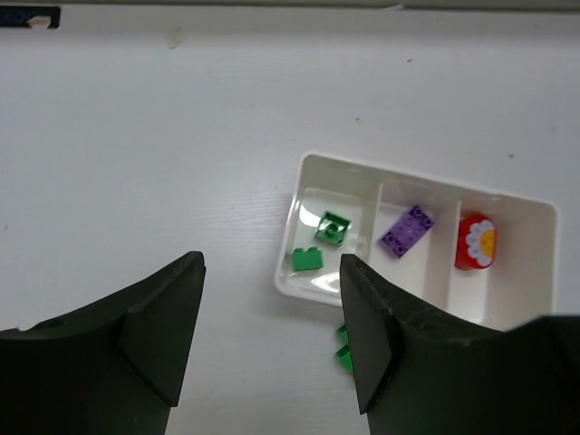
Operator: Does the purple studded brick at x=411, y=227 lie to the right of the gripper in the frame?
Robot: Yes.
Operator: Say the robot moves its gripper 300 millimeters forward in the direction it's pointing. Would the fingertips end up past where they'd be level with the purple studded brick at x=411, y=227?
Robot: Yes.
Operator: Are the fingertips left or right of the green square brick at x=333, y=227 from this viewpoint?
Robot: Left.
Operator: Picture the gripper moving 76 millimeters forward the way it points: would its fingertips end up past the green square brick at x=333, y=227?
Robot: No.
